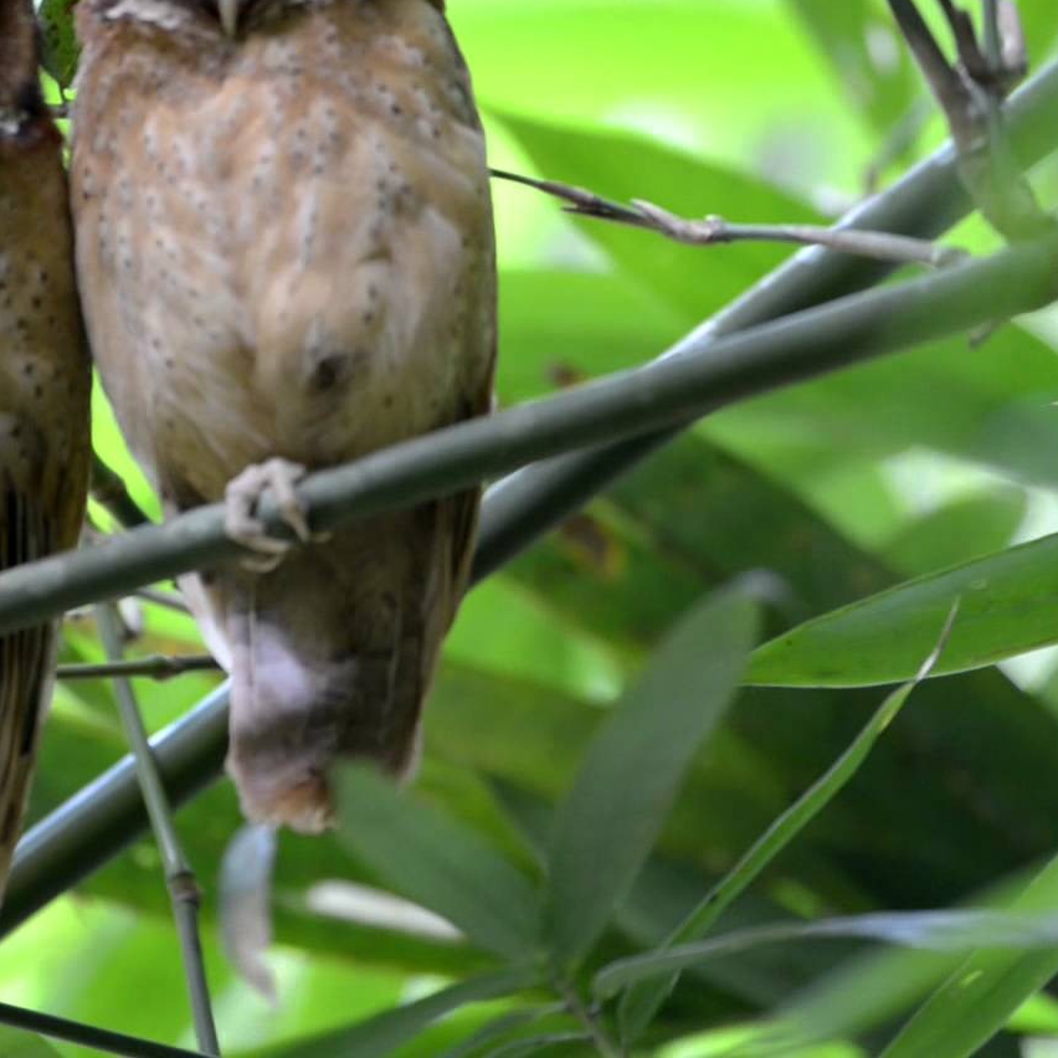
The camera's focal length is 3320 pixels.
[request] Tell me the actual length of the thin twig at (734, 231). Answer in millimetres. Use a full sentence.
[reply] Measured along its longest side, the thin twig at (734, 231) is about 81 mm.
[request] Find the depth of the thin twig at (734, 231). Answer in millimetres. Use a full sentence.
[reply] From the look of it, the thin twig at (734, 231) is 555 mm from the camera.
